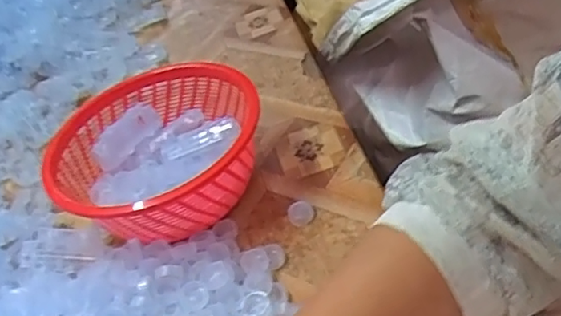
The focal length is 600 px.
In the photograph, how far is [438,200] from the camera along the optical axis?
31.7 cm

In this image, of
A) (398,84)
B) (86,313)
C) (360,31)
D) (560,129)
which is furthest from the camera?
(398,84)

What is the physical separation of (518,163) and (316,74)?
34.0cm

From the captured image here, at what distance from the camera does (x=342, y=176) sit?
0.508 metres

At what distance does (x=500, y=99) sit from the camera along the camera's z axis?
68.8 centimetres

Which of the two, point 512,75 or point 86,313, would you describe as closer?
point 86,313

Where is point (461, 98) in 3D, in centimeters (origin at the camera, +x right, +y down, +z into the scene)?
(20.5, -6.8, 67.7)

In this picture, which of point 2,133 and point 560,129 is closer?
point 560,129

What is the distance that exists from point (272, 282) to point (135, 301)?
9.8cm

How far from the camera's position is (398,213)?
1.094ft

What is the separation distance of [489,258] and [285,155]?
0.255 meters

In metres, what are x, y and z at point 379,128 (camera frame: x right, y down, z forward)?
(0.130, -0.039, 0.786)

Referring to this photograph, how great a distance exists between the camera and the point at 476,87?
0.674 meters

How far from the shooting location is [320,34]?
720mm

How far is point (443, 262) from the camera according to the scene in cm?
31.1

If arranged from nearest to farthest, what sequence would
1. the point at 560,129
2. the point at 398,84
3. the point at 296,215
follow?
the point at 560,129
the point at 296,215
the point at 398,84

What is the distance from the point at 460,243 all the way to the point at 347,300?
72 millimetres

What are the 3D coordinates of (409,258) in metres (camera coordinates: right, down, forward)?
(0.066, 0.051, 0.304)

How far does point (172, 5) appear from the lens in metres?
0.833

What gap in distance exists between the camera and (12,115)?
666mm

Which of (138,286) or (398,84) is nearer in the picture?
(138,286)

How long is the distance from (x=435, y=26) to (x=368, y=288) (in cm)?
43.5

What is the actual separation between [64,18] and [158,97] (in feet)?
1.097
